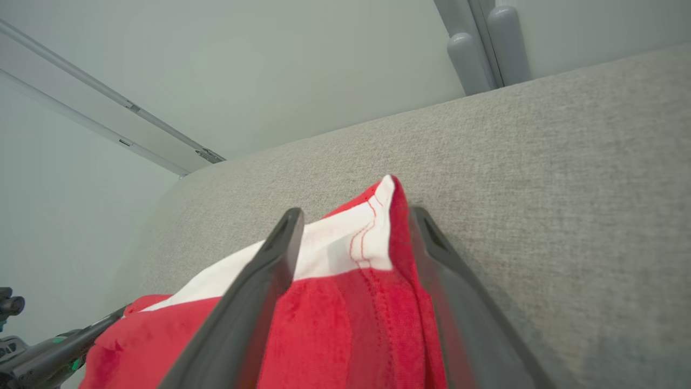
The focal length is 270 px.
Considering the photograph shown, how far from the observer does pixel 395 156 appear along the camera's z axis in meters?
0.172

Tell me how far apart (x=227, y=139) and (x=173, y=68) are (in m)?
0.279

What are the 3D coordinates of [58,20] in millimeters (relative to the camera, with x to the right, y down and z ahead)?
(-676, -410, 579)

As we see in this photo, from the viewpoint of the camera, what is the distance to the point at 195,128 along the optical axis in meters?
0.881

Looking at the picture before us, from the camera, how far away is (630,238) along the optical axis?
8.1 centimetres

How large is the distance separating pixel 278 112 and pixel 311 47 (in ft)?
0.775

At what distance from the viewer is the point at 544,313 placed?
0.277 feet

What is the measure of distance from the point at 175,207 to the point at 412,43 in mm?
452

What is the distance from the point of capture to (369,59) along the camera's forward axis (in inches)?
18.17

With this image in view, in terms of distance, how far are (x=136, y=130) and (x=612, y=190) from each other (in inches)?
43.84

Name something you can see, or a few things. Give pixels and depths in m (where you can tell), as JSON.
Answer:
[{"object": "grey woven-fabric worktop", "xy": [540, 161], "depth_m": 0.113}, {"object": "red knit garment", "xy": [335, 324]}]

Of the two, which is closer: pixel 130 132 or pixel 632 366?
pixel 632 366

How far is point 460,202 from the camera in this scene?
0.125 metres

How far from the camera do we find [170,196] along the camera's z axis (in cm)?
48.3

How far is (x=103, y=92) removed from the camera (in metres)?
0.789

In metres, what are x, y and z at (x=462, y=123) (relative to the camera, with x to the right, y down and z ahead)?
(0.069, -0.041, 0.155)

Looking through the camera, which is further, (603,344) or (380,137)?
(380,137)

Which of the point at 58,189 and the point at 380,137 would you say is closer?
the point at 380,137
